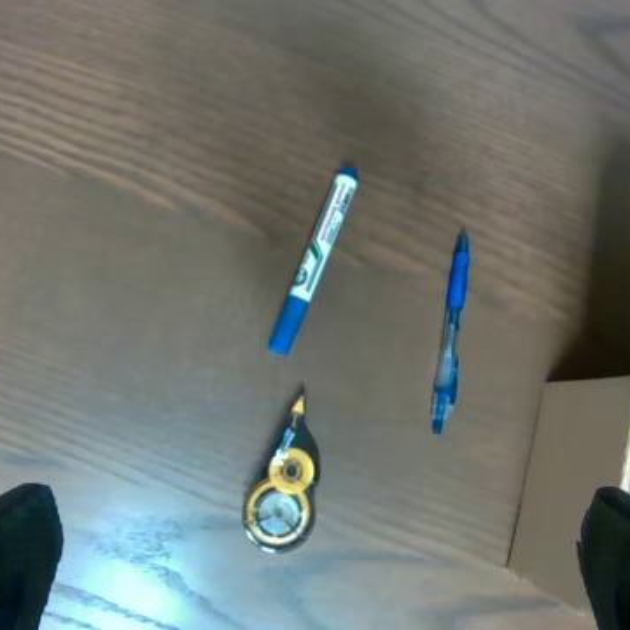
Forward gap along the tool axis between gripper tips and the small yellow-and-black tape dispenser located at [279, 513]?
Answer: 199 millimetres
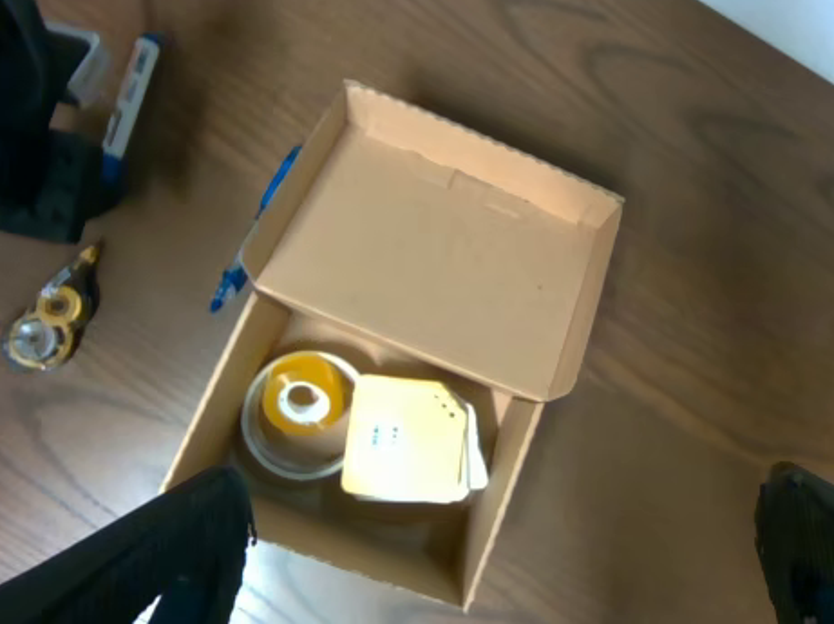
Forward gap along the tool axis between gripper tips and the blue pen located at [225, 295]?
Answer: 326 millimetres
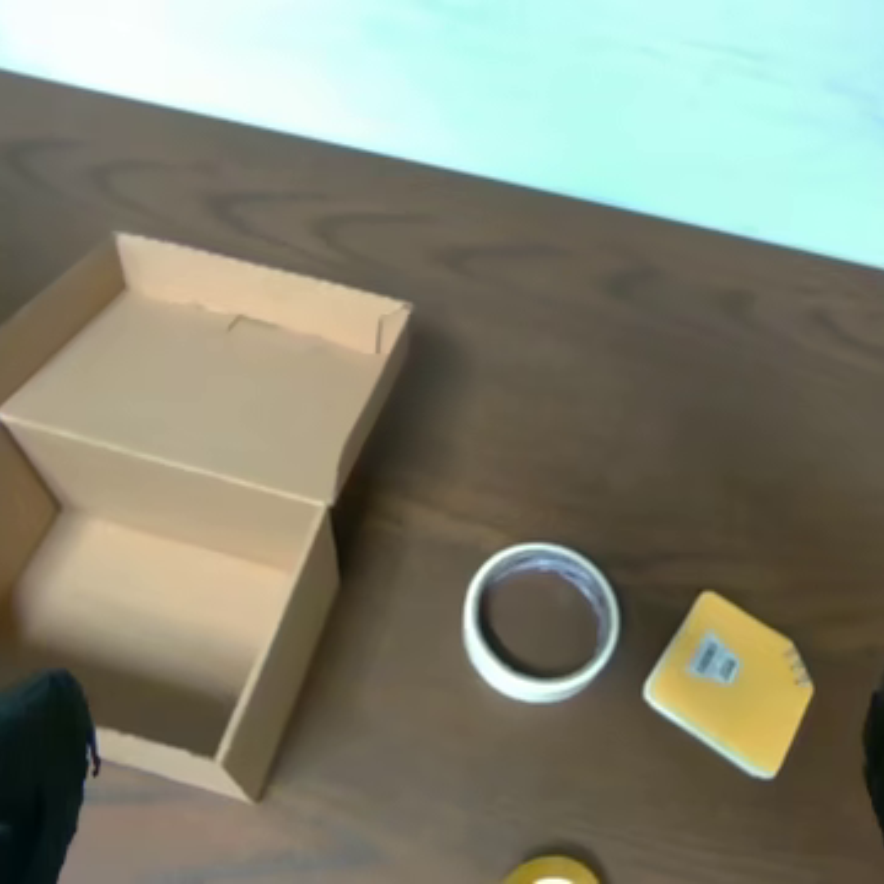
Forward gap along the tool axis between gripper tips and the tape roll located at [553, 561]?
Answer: 344 millimetres
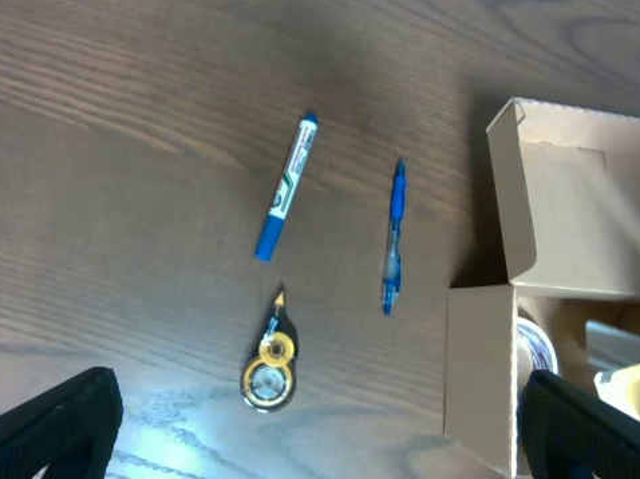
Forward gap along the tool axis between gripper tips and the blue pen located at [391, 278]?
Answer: 271 millimetres
